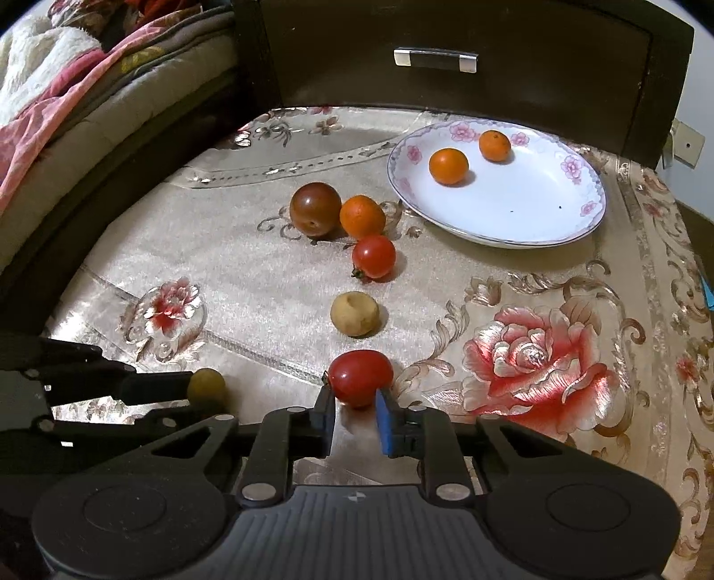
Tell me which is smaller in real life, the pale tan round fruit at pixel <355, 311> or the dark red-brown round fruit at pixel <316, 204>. The pale tan round fruit.
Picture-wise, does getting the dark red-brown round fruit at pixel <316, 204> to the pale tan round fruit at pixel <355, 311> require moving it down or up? Down.
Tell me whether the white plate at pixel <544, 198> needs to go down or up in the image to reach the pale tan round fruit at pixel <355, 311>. Down.
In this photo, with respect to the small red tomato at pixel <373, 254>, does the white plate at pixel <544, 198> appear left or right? Right.
